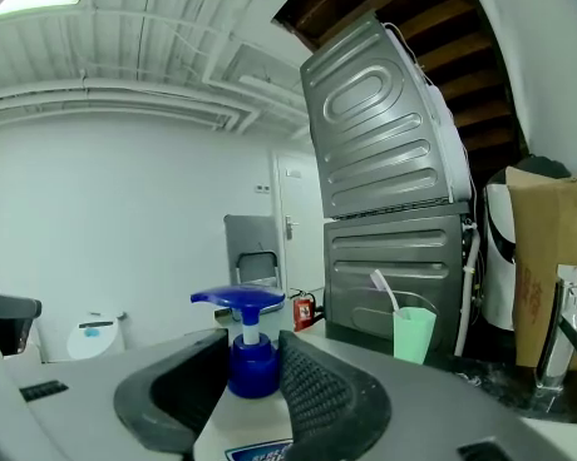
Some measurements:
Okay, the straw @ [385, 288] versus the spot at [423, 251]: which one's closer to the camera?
The straw @ [385, 288].
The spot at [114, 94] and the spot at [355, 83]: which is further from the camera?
The spot at [114, 94].
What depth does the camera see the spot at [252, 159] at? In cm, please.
240.8 cm.
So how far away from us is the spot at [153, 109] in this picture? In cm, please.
148.5 cm.
